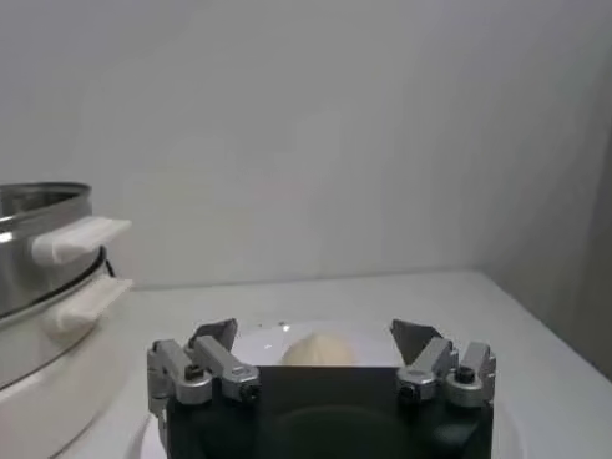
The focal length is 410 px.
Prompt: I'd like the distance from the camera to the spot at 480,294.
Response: 0.642 meters.

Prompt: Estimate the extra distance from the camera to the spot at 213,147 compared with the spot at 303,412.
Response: 0.504 meters.

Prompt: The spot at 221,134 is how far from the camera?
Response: 0.634 meters.

